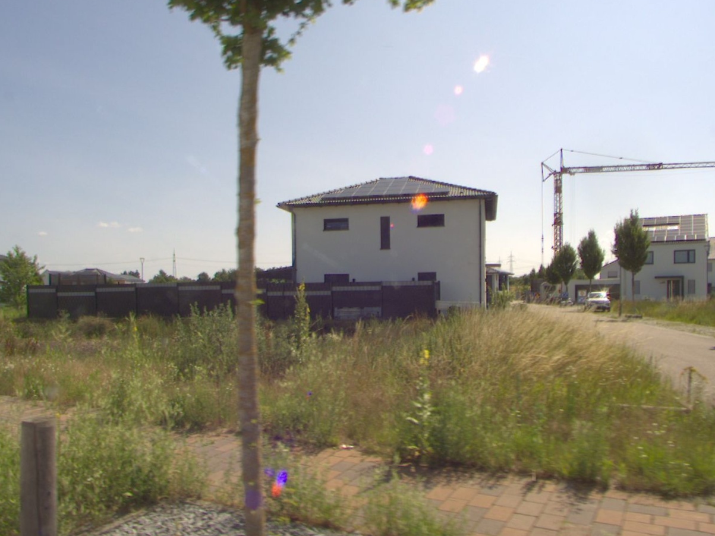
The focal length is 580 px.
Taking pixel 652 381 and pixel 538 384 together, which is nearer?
pixel 538 384

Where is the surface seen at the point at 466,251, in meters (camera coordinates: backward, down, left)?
(-31.19, -0.80, -5.78)

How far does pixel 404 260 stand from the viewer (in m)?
31.9

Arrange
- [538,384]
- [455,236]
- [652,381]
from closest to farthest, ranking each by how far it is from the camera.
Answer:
[538,384], [652,381], [455,236]

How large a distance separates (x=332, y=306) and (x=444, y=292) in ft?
21.1

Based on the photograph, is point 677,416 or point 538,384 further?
point 538,384

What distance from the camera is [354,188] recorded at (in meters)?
35.5

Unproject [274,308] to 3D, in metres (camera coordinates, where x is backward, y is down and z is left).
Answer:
(-29.61, 2.00, 4.24)

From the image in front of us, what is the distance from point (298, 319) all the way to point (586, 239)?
44.9m

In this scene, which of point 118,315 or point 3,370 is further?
point 118,315

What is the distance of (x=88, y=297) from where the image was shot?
105ft

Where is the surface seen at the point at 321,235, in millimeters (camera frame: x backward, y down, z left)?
(-32956, -1776, 2014)

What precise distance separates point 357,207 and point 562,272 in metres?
38.7

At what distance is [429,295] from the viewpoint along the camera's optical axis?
91.8 feet

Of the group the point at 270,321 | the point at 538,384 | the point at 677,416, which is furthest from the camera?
the point at 270,321

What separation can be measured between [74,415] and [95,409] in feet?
1.33

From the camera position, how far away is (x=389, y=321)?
28.1 meters

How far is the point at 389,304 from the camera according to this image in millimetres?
28370

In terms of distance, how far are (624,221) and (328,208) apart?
666 inches

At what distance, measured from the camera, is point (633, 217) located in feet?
112

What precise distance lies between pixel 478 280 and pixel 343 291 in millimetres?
7395

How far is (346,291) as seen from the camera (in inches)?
1136

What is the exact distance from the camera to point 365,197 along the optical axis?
32.6 m
